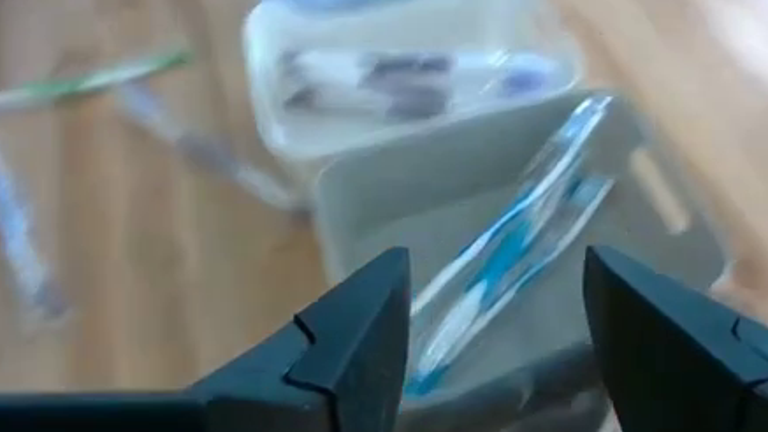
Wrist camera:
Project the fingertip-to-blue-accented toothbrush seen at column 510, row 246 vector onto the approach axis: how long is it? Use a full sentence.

Only counting the approach direction, the blue-accented toothbrush seen at column 510, row 246 is forward of the fingertip plane by 0.198 m.

